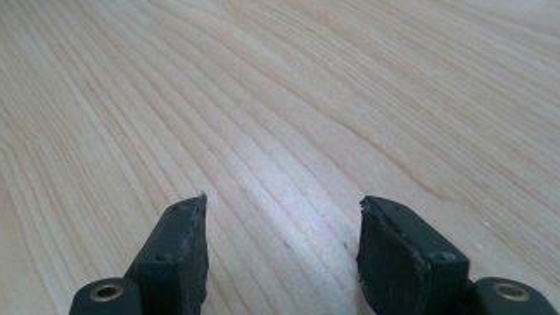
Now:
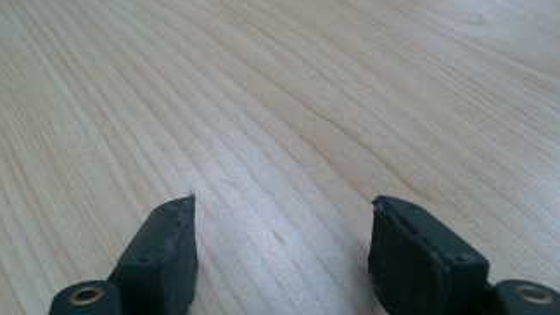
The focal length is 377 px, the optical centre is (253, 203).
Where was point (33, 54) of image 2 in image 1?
[62, 79]
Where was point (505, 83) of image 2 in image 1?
[535, 62]
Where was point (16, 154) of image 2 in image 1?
[50, 177]
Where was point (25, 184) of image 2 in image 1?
[58, 205]
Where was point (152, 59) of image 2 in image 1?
[167, 73]
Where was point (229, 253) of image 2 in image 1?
[239, 263]
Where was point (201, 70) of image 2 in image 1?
[212, 79]
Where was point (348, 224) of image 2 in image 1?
[356, 228]
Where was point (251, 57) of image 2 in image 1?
[261, 62]
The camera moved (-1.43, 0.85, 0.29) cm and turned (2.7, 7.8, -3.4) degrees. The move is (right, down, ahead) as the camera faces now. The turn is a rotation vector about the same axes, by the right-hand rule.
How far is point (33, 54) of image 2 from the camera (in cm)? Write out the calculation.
In image 1: (62, 79)
Lens distortion: small
Corrected for the turn = (62, 79) rotated by (-2.7, -7.8, 3.4) degrees = (4, 76)
Disparity in x = 4 - 33 = -29 px
Pixels from centre = 4 - 253 = -249 px
Depth = (focal length * move right - pixels from centre * move ahead) / disparity = (377 * (-1.43) - (-249) * 0.29) / (-29) = (-539.11 - (-72.21)) / (-29) = -466.9 / (-29) = 16.1 cm
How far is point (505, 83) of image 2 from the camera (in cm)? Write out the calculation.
In image 1: (535, 62)
Lens distortion: small
Corrected for the turn = (535, 62) rotated by (-2.7, -7.8, 3.4) degrees = (465, 107)
Disparity in x = 465 - 505 = -40 px
Pixels from centre = 465 - 253 = 212 px
Depth = (focal length * move right - pixels from centre * move ahead) / disparity = (377 * (-1.43) - 212 * 0.29) / (-40) = (-539.11 - 61.48) / (-40) = -600.59 / (-40) = 15.0 cm
